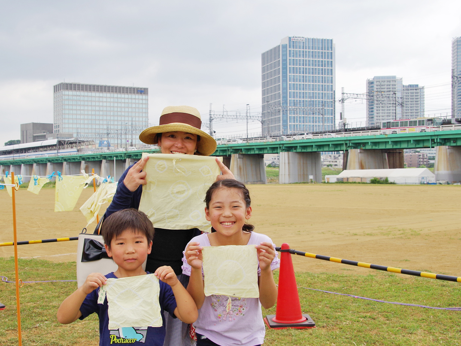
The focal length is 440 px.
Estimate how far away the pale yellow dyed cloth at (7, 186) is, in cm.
752.3
